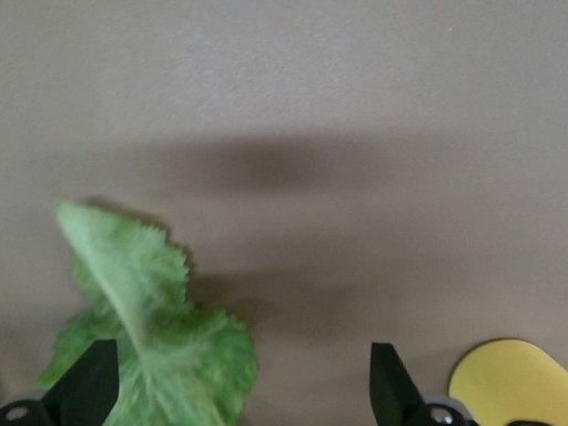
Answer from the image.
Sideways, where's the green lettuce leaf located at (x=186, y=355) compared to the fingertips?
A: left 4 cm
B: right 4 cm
A: left 4 cm
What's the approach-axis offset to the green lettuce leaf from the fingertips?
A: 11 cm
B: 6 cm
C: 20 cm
B: 6 cm
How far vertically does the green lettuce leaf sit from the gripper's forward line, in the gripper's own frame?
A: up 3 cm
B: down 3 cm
B: down 3 cm
